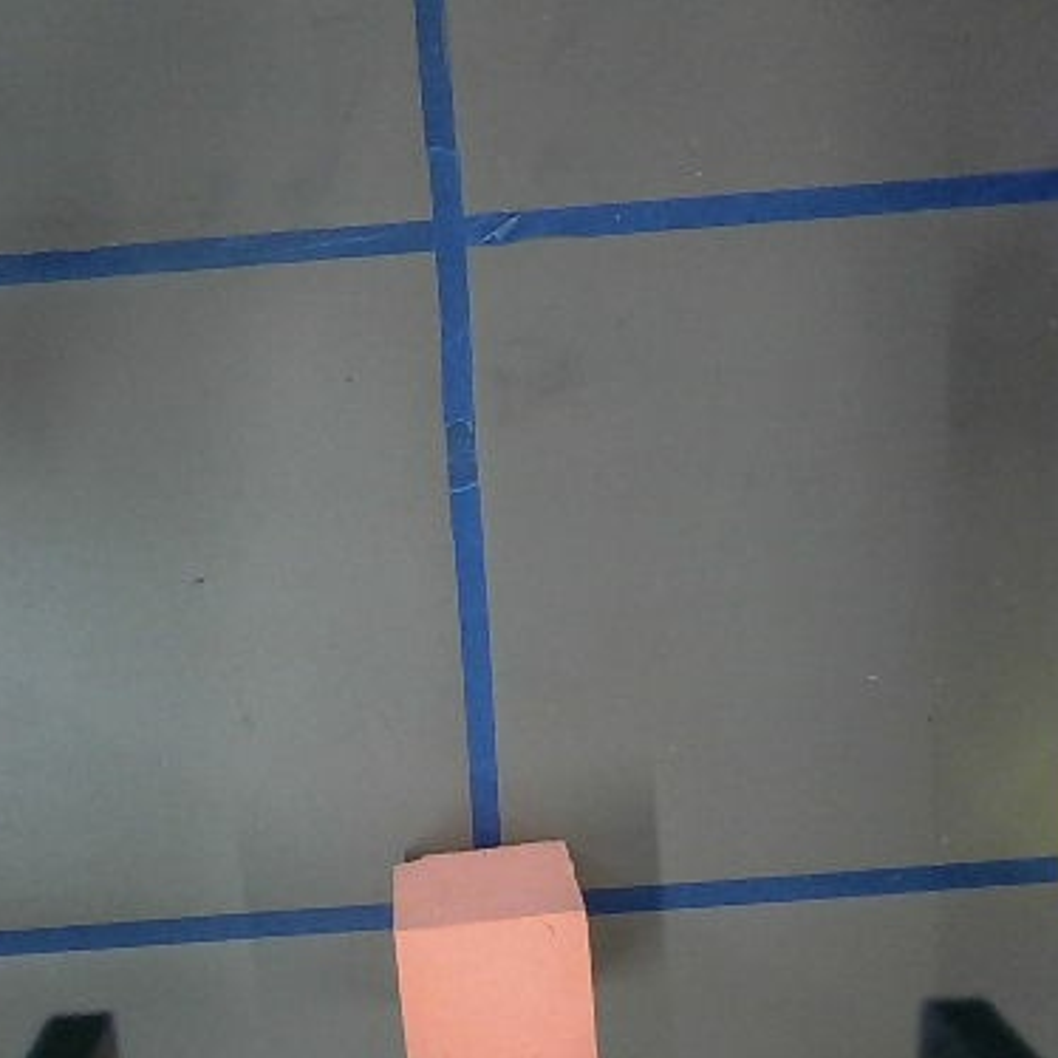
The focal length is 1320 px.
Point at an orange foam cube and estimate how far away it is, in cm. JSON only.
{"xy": [493, 932], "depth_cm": 41.1}
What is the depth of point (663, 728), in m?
0.460
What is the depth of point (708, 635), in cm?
45.3
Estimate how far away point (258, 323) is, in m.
0.433
